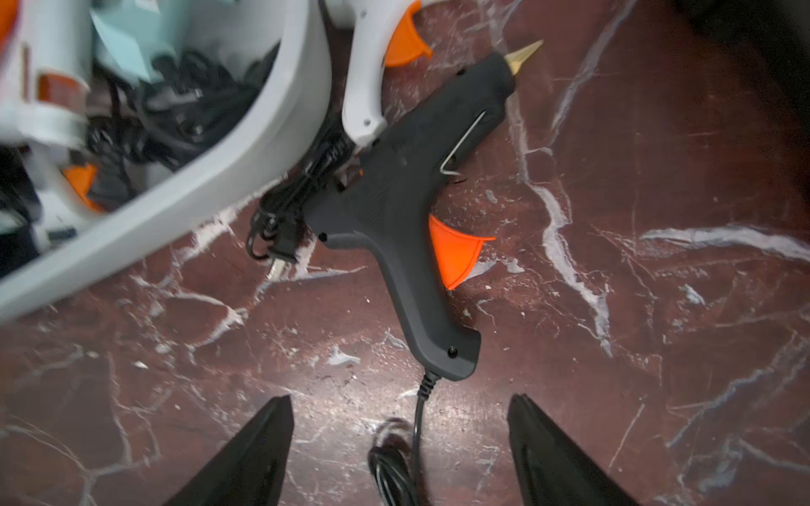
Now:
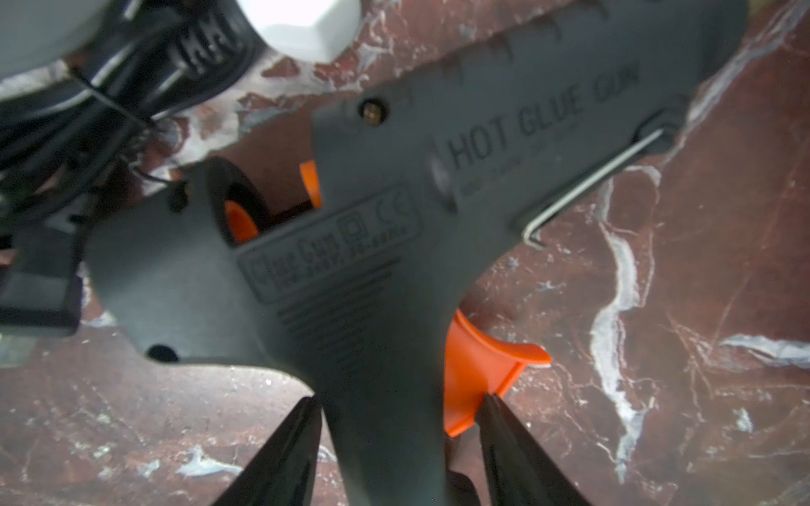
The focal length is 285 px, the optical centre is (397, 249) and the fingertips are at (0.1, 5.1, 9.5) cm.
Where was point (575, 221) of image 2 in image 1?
[510, 184]
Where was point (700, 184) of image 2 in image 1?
[577, 148]
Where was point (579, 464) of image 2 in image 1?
[570, 341]
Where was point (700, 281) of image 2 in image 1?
[605, 200]
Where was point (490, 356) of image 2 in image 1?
[459, 240]
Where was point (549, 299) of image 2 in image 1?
[510, 229]
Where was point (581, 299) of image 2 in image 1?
[530, 225]
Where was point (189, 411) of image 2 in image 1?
[332, 324]
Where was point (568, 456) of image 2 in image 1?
[559, 336]
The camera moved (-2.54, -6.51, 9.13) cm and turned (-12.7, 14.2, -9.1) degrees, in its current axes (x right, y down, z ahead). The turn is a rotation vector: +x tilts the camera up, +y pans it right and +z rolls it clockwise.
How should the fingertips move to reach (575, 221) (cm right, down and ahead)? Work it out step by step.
Same point in image 1: (510, 184)
Lens distortion: small
Corrected for the turn = (510, 184) rotated by (12.7, -14.2, 9.1) degrees = (453, 134)
Shift in x = 453 - 575 = -122 px
Pixels from centre = 453 - 397 = 56 px
Depth = (focal length * move right - pixels from centre * move ahead) / shift = (285 * (-2.54) - 56 * 9.13) / (-122) = (-723.9 - 511.28) / (-122) = -1235.18 / (-122) = 10.1 cm
Right of the camera = (x - centre x) * depth / focal length = (575 - 397) * 10.1 / 285 = 6.3 cm
Down from the camera = (y - centre y) * depth / focal length = (221 - 249) * 10.1 / 285 = -1.0 cm
Offset = (right, down, depth) - fingertips = (6.3, -1.0, 10.1) - (0.1, 5.1, 9.5) = (6.2, -6.1, 0.6) cm
Would the fingertips close on that exact spot? no
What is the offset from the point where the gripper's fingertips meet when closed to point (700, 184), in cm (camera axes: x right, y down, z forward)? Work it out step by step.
Same point in image 1: (577, 148)
Lens distortion: small
Corrected for the turn = (577, 148) rotated by (12.7, -14.2, 9.1) degrees = (519, 113)
Shift in x = 519 - 700 = -181 px
Pixels from centre = 519 - 397 = 122 px
Depth = (focal length * move right - pixels from centre * move ahead) / shift = (285 * (-2.54) - 122 * 9.13) / (-181) = (-723.9 - 1113.86) / (-181) = -1837.76 / (-181) = 10.2 cm
Right of the camera = (x - centre x) * depth / focal length = (700 - 397) * 10.2 / 285 = 10.8 cm
Down from the camera = (y - centre y) * depth / focal length = (184 - 249) * 10.2 / 285 = -2.3 cm
Offset = (right, down, depth) - fingertips = (10.8, -2.3, 10.2) - (0.1, 5.1, 9.5) = (10.7, -7.4, 0.7) cm
Would the fingertips close on that exact spot? no
